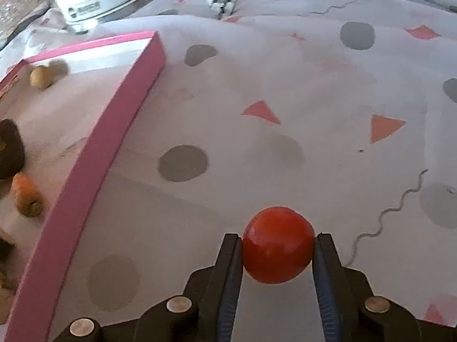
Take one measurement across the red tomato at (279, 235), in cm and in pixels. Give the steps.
Real size ≈ 3.0 cm
Edge pixels: (279, 206), (279, 283)
Size in the image = 283 − 206 = 77 px
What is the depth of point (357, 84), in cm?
23.5
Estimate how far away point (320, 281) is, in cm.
10.0
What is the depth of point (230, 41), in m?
0.269
